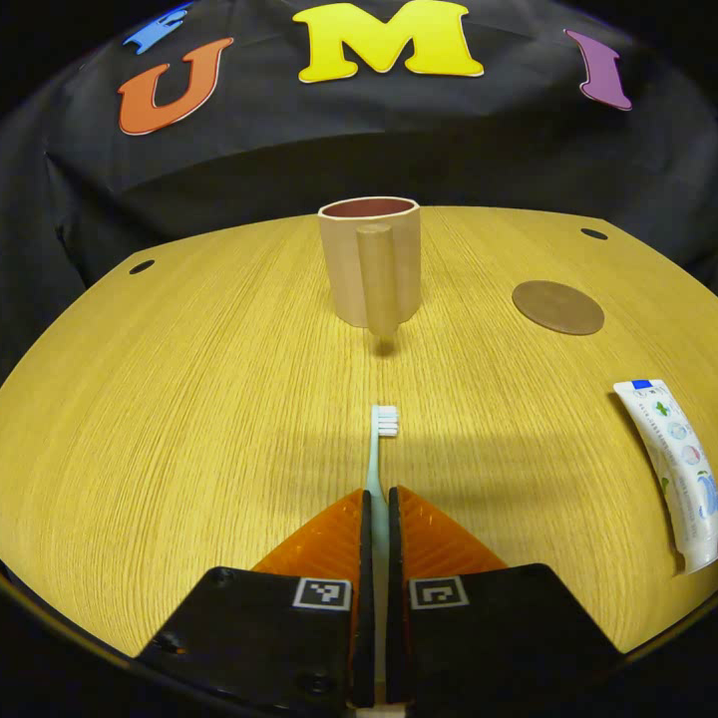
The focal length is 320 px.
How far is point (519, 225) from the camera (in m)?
0.425
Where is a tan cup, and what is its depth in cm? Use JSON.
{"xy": [387, 215], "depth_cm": 18.7}
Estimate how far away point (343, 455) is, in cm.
16.8
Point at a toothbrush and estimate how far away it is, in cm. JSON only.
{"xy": [382, 412], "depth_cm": 18.4}
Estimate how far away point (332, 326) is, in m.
0.254
